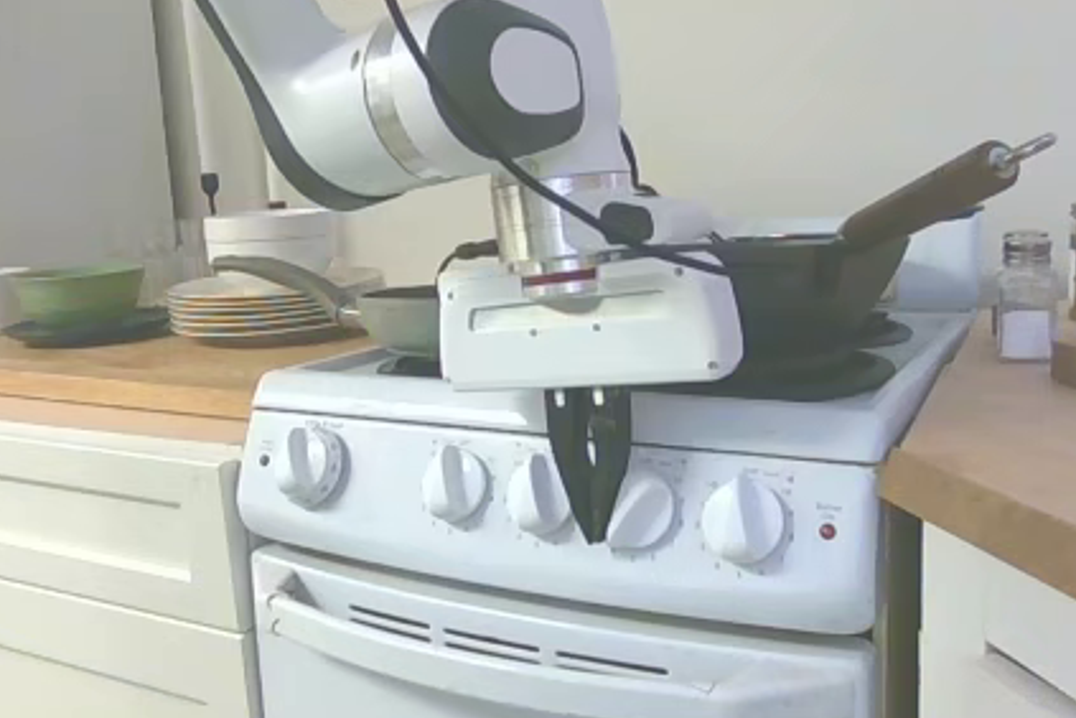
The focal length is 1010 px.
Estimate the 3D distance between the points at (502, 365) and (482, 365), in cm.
1.6
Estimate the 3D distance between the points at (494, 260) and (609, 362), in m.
0.108
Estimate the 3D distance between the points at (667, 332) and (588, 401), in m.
0.073
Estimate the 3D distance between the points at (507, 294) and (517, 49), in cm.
16.9
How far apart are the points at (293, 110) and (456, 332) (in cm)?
17.7
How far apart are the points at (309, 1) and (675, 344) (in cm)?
28.3
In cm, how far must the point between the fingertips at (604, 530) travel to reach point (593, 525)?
0.9
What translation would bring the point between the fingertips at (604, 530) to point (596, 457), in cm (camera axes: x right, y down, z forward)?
-0.5, -4.8, -1.6
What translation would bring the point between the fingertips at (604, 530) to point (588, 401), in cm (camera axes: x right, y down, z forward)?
-1.0, -8.2, -1.7
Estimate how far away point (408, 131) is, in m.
0.513
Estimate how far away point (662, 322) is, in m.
0.573
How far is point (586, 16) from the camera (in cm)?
58.5
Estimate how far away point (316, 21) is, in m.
0.575
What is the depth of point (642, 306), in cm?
58.2
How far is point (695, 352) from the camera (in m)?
0.564
